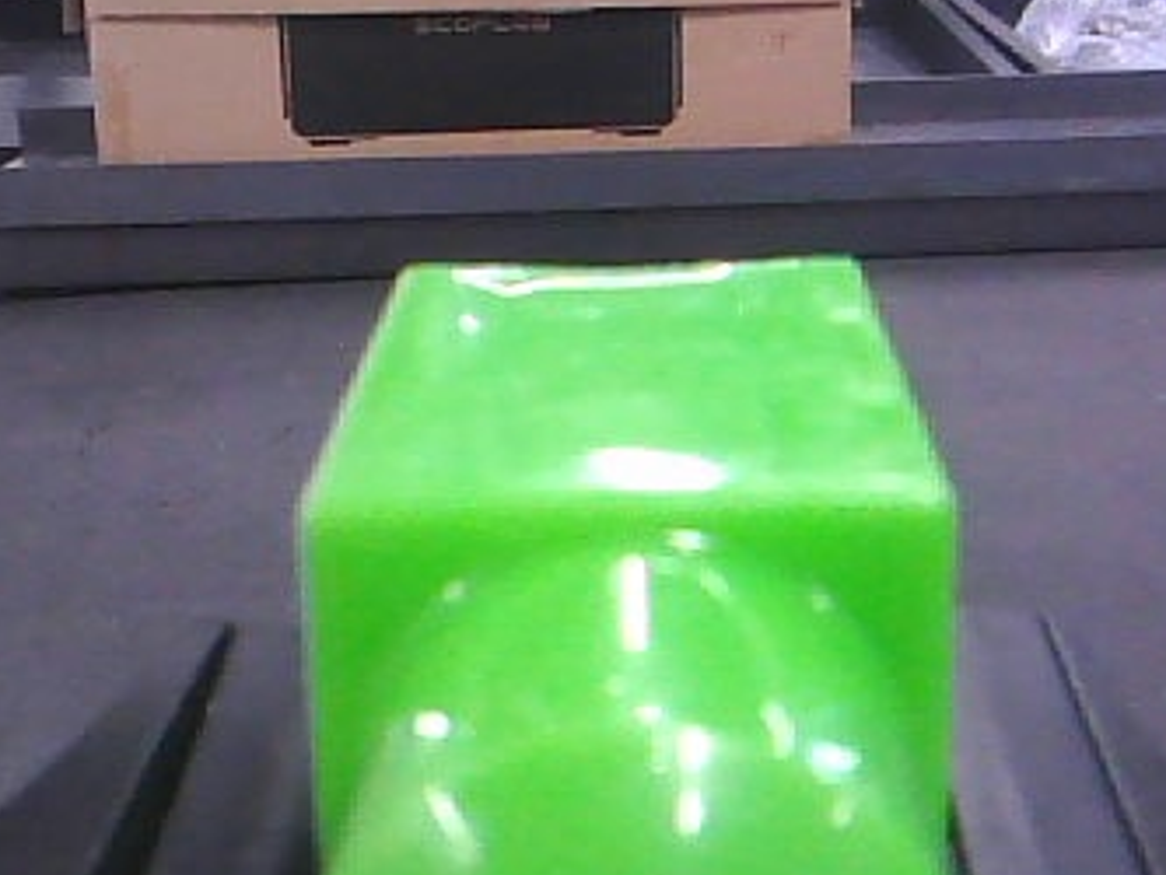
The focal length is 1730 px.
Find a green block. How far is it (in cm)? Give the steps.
Pixel: (632, 509)
Opposite edges: (316, 707), (950, 707)
Size in the image = 950 - 316 = 634 px
Physical size ≈ 3.2 cm
Distance from the camera = focal length × physical size / size in the image = 1730 × 3.2 / 634 = 8.7 cm
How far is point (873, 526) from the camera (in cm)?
8.7
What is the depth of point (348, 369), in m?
0.909
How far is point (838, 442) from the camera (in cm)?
9.3
